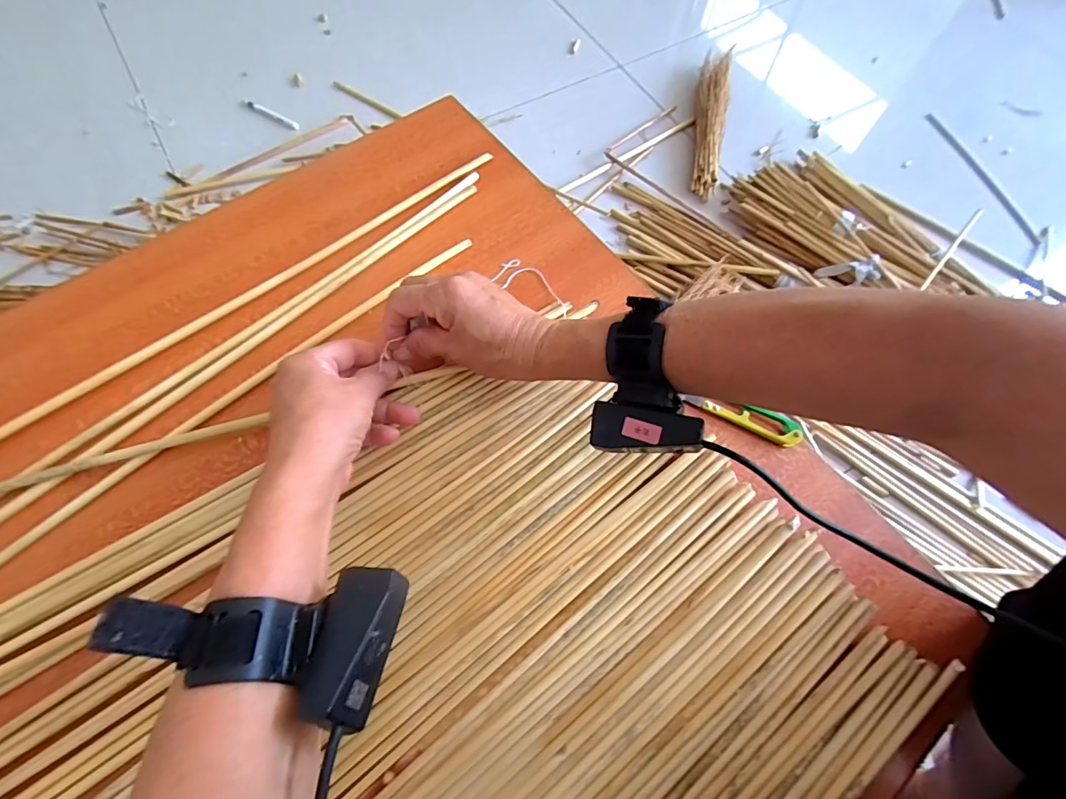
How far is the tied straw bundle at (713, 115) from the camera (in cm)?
84.1
